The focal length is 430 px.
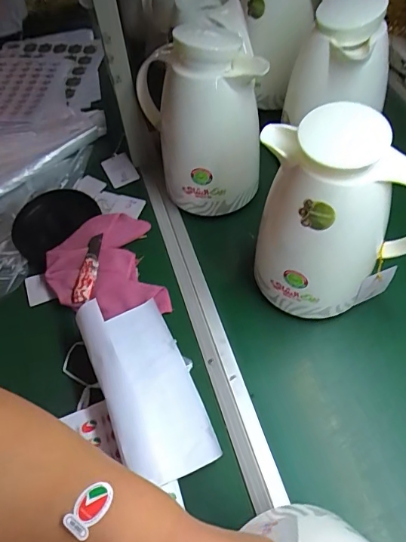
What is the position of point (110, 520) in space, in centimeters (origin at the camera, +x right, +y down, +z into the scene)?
(-5.2, 13.9, 23.8)

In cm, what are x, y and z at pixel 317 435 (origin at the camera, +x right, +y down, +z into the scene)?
(14.0, 20.2, 52.1)

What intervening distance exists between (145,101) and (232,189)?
19.9 centimetres

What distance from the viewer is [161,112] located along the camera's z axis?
0.64 metres

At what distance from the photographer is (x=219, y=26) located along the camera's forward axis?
0.64 m

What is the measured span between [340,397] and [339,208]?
0.794 ft

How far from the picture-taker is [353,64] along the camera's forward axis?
0.58 m

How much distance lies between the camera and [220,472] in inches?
19.49

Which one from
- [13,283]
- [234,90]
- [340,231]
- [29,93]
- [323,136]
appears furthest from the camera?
[29,93]

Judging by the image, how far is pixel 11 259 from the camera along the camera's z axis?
67.3cm

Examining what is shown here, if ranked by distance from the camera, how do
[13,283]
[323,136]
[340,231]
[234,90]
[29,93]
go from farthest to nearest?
1. [29,93]
2. [13,283]
3. [234,90]
4. [340,231]
5. [323,136]

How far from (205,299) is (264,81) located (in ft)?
1.51

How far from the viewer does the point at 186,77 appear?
21.89 inches

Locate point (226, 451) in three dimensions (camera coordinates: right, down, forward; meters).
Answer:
(0.027, 0.212, 0.500)

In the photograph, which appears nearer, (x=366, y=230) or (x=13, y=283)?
(x=366, y=230)

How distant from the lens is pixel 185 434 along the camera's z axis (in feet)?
1.69

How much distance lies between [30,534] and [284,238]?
1.272ft

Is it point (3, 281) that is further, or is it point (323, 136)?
point (3, 281)

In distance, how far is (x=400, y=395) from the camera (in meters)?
0.54

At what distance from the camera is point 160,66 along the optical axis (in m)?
0.64

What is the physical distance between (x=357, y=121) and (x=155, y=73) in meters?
0.36

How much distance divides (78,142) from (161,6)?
377 millimetres
